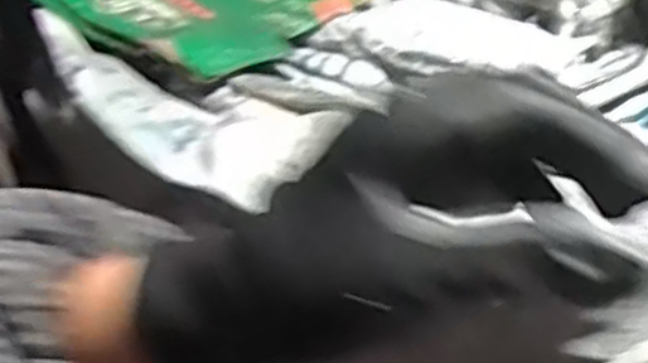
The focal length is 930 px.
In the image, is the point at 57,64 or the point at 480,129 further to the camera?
the point at 57,64

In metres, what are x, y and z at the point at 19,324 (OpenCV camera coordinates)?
(-0.086, 0.041, 0.273)

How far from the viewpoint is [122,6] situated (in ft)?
3.017

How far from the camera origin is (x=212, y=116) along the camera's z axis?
0.804 metres

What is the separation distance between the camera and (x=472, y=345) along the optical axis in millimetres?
622

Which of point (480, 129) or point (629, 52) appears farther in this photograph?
point (629, 52)

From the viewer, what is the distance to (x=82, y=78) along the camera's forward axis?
0.783m

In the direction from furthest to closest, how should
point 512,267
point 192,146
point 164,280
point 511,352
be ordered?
point 192,146 → point 511,352 → point 164,280 → point 512,267

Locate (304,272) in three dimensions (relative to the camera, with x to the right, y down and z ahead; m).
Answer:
(-0.005, 0.024, 0.248)

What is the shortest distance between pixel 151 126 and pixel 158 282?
1.658 feet

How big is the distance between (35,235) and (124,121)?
48.1 cm

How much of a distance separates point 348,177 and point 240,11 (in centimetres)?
71.3

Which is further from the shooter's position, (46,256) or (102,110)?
(102,110)

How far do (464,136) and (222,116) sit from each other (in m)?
0.563

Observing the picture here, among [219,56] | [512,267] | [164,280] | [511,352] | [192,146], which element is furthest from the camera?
[219,56]

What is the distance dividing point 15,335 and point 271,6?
71.6cm

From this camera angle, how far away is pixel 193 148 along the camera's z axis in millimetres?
768

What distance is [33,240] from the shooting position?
11.70 inches

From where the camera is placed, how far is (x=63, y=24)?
2.830 ft

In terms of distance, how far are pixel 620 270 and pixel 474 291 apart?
0.128 ft

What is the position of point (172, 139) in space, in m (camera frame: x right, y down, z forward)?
(-0.123, -0.035, 0.770)

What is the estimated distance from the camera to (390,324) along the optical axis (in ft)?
0.813

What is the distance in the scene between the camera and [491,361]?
2.068 ft
